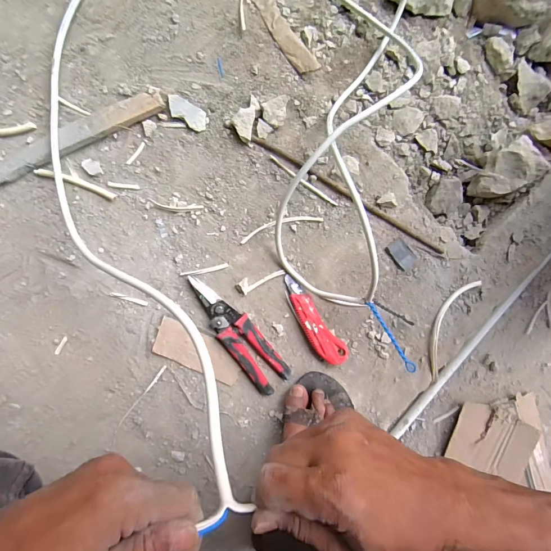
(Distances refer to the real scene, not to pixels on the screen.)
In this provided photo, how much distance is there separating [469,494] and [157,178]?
0.501m

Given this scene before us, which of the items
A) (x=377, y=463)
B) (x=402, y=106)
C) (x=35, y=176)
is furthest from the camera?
(x=402, y=106)

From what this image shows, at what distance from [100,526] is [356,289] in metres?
0.451

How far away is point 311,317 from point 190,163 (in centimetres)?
29.4

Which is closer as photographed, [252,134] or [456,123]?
[252,134]

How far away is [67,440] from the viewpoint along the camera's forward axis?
50.2 cm

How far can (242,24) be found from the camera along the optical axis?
502mm

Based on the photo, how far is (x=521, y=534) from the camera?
21.4cm

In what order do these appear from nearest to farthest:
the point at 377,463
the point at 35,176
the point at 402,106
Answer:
the point at 377,463 < the point at 35,176 < the point at 402,106

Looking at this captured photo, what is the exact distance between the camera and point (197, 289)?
50.5 cm

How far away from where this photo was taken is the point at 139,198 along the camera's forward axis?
497 millimetres

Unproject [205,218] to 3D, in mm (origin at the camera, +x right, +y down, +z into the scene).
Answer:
(-106, -85, 512)

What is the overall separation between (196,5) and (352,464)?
0.603 metres

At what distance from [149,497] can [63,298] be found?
0.381 metres

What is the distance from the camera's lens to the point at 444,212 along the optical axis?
23.09 inches

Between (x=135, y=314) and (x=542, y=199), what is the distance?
70.3 centimetres

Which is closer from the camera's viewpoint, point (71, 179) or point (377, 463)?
point (377, 463)

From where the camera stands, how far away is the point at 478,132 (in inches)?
23.48

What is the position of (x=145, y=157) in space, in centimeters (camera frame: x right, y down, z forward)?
(-19.1, -17.3, 49.6)

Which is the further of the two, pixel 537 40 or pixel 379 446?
pixel 537 40

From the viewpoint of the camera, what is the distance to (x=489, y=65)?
598mm

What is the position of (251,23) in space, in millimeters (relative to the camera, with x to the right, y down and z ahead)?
(-35, -373, 503)

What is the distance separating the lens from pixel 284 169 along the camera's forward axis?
1.713ft
